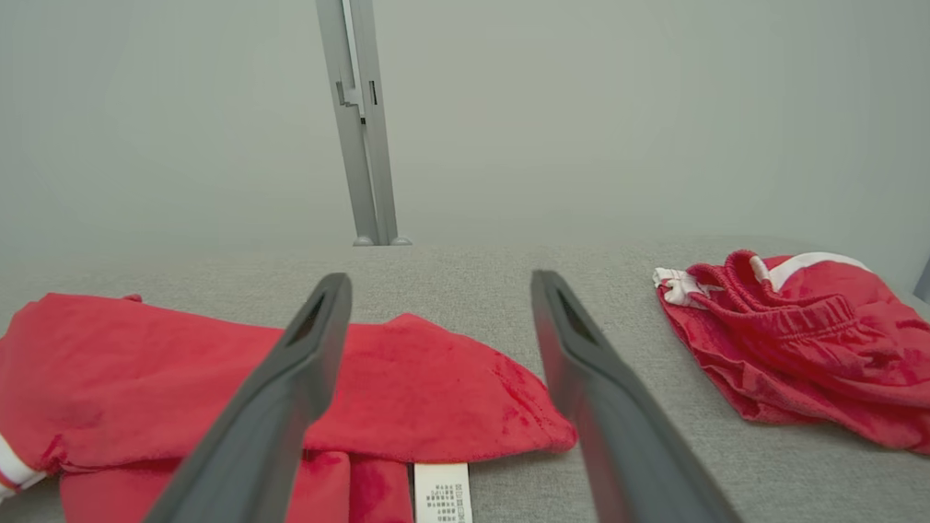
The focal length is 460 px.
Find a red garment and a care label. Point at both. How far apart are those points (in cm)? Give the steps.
Red garment: at (815, 350), depth ≈ 23.1 cm
Care label: at (443, 479), depth ≈ 21.5 cm
Difference in the image plane ≈ 20.3 cm
Depth difference = 23.1 − 21.5 = 1.6 cm
Total distance = √(difference in the image plane² + depth difference²) = √(20.3² + 1.6²) = 20.4 cm
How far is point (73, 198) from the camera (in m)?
0.836
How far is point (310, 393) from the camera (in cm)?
8.4
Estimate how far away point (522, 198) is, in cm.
74.9
